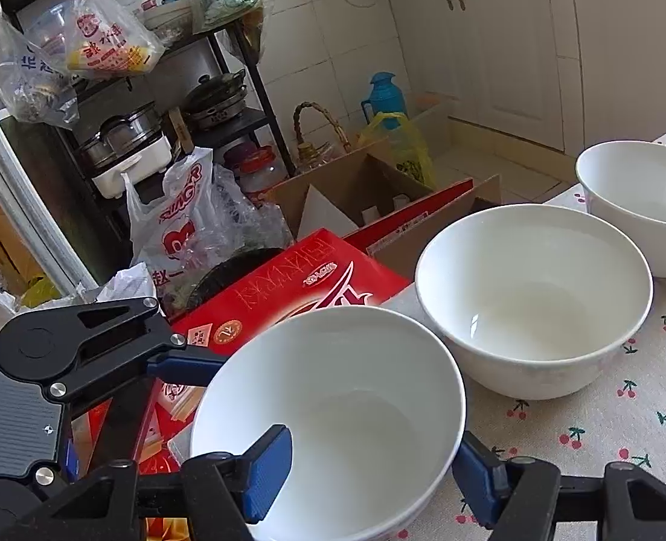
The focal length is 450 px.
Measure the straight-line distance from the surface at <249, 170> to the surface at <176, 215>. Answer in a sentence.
The surface at <249, 170> and the surface at <176, 215> sit about 0.356 metres from each other.
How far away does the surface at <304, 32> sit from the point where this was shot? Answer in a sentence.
The camera sees the surface at <304, 32> at a depth of 1.516 metres.
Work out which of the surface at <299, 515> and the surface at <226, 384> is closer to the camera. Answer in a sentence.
Of the surface at <299, 515> and the surface at <226, 384>, nearest the camera position is the surface at <299, 515>.
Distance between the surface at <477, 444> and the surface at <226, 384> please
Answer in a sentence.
distance from the surface at <477, 444> to the surface at <226, 384> is roughly 0.099 metres
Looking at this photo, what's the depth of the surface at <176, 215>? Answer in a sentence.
The camera is separated from the surface at <176, 215> by 1.095 metres.
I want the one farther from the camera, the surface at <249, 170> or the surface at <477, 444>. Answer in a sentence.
From the camera's viewpoint, the farther of the surface at <249, 170> and the surface at <477, 444> is the surface at <249, 170>.
